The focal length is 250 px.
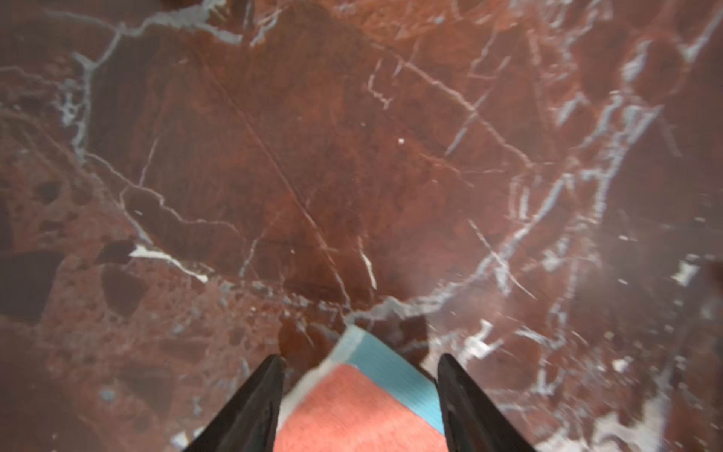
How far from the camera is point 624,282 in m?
0.11

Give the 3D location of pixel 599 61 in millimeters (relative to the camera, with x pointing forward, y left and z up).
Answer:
(105, -100, 64)

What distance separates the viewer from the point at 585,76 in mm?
105

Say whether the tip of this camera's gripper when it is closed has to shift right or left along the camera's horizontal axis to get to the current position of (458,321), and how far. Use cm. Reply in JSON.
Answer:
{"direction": "right", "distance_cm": 4.2}

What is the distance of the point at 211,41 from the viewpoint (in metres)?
0.09

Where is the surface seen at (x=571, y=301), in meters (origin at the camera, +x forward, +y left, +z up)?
(0.111, -0.093, -0.031)

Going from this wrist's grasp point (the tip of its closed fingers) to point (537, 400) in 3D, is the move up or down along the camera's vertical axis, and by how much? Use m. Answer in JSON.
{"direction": "down", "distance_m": 0.022}

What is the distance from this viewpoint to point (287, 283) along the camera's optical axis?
96mm

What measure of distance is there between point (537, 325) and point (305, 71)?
136mm

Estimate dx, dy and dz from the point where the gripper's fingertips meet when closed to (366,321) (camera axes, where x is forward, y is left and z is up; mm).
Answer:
(7, -3, 15)

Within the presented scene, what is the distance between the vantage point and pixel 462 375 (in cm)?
7.9

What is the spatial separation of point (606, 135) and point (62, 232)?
0.21 m

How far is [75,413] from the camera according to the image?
9.1 cm

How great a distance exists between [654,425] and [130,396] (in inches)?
9.00

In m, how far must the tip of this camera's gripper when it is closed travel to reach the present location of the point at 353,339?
0.01

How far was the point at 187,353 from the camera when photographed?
0.308 feet

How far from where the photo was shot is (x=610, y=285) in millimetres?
113

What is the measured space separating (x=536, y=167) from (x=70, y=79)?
0.563 feet

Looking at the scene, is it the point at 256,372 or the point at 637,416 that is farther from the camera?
the point at 637,416

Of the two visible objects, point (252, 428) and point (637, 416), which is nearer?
point (252, 428)

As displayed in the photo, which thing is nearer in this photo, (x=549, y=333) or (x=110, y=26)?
(x=110, y=26)

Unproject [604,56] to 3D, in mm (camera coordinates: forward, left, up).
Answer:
(105, -102, 66)

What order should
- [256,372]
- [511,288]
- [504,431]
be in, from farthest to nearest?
[511,288], [256,372], [504,431]

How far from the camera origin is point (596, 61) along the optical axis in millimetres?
105

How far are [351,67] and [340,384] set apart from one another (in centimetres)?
11.4

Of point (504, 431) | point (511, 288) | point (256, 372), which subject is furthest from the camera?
point (511, 288)

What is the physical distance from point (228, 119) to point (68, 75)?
5.1 cm
